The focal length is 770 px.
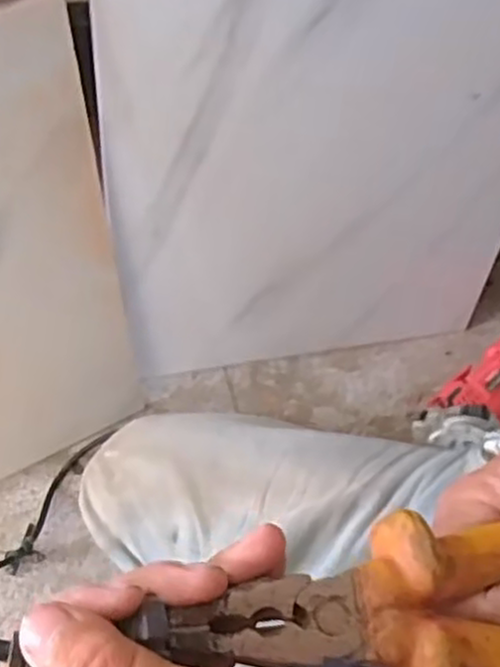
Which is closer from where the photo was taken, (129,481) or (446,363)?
(129,481)

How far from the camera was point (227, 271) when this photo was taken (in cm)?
76.8

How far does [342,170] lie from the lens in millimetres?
733

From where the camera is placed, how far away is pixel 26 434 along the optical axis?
2.413ft

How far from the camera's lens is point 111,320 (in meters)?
0.74

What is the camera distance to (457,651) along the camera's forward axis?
240mm

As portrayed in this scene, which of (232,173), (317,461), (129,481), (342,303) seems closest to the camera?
(317,461)

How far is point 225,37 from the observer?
1.964 feet

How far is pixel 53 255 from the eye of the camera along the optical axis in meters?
0.65

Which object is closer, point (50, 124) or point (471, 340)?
point (50, 124)

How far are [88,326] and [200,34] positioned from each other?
0.876 feet

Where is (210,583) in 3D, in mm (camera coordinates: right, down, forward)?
(-12, 78, 232)

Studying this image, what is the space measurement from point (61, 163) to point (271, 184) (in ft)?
0.63

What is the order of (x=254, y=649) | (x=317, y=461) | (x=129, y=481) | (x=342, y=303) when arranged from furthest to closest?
(x=342, y=303), (x=129, y=481), (x=317, y=461), (x=254, y=649)

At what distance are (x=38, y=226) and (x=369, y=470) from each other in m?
0.32

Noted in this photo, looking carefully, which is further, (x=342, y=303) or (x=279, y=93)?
(x=342, y=303)

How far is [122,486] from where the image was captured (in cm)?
61.5

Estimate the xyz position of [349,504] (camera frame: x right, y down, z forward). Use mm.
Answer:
(66, 114, 507)

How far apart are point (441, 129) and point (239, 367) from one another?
0.980 feet

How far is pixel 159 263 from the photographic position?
728 mm

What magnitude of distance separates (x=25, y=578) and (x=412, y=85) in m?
0.55

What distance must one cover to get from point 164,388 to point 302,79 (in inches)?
13.04

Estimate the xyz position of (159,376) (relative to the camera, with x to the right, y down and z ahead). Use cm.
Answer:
(-9.7, 4.7, 82.2)
